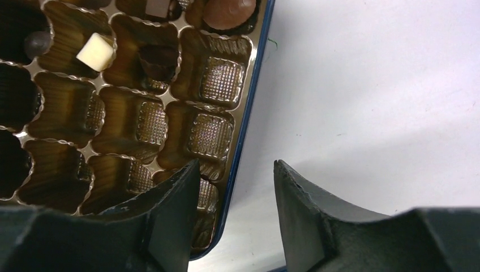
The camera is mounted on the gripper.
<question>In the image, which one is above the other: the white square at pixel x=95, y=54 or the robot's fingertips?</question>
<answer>In the image, the white square at pixel x=95, y=54 is above the robot's fingertips.</answer>
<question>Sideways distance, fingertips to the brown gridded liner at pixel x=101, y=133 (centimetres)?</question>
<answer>Measured left/right from the fingertips, the brown gridded liner at pixel x=101, y=133 sits 8.6 cm to the left.</answer>
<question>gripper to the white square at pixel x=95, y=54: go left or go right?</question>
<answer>Measured against the claw, the white square at pixel x=95, y=54 lies left.</answer>
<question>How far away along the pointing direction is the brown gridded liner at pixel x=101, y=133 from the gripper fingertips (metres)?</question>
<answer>Along the tool axis, the brown gridded liner at pixel x=101, y=133 sits beyond the tool tip by 0.018 m.</answer>
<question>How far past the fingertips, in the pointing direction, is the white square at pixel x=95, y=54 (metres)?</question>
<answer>Along the tool axis, the white square at pixel x=95, y=54 sits beyond the tool tip by 0.059 m.</answer>
